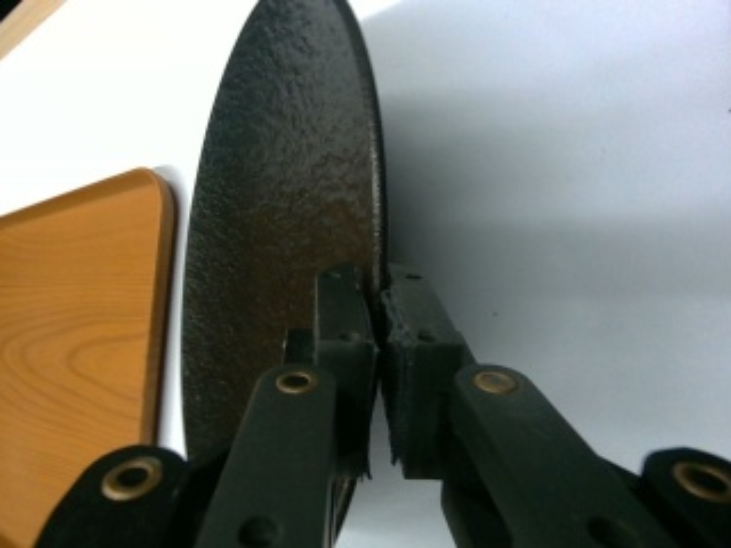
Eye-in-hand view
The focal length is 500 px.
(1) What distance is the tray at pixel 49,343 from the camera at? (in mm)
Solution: ~355 millimeters
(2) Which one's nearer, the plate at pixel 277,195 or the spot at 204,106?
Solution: the plate at pixel 277,195
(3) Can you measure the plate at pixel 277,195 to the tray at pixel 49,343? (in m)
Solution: ~0.28 meters
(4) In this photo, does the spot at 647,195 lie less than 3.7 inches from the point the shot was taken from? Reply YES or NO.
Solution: NO
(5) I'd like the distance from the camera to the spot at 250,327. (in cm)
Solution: ~19 centimeters
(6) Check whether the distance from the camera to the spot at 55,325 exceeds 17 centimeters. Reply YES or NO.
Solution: YES
